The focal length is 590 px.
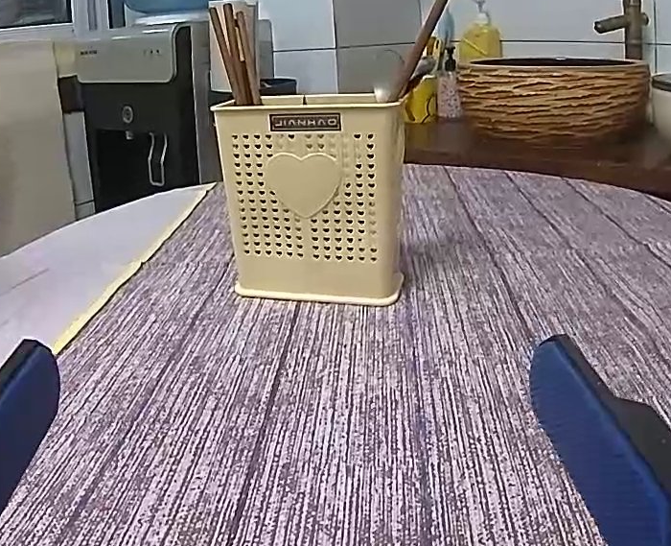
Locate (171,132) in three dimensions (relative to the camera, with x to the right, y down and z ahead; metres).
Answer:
(-0.302, -0.253, 1.034)

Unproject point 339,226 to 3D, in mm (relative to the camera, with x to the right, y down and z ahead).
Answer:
(3, -34, 439)

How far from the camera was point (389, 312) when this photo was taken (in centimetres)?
44.4

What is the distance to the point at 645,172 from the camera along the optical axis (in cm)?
80.8

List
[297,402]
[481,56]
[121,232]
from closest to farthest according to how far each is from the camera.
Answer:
[297,402], [121,232], [481,56]

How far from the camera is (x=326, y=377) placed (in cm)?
36.4

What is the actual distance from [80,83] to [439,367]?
105.9cm

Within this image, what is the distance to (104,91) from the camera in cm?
108.3

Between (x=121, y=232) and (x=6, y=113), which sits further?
(x=6, y=113)

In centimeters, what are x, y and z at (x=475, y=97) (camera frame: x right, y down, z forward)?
(25.2, -30.3, 99.2)

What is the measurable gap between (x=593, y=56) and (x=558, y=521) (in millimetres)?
1220

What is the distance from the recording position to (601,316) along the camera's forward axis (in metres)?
0.411

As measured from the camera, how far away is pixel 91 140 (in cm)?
116.8

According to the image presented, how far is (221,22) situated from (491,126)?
0.651 meters

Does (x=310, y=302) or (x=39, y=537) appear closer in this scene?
(x=39, y=537)

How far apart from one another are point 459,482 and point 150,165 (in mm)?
997

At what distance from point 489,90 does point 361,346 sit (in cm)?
70.0

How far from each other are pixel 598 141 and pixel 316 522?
2.905 ft

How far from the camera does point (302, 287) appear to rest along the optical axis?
0.468 m

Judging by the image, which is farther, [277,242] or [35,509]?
[277,242]

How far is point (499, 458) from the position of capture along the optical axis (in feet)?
0.933

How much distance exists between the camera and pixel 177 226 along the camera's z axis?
650mm

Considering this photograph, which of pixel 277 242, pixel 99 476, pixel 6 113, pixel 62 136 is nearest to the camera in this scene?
pixel 99 476
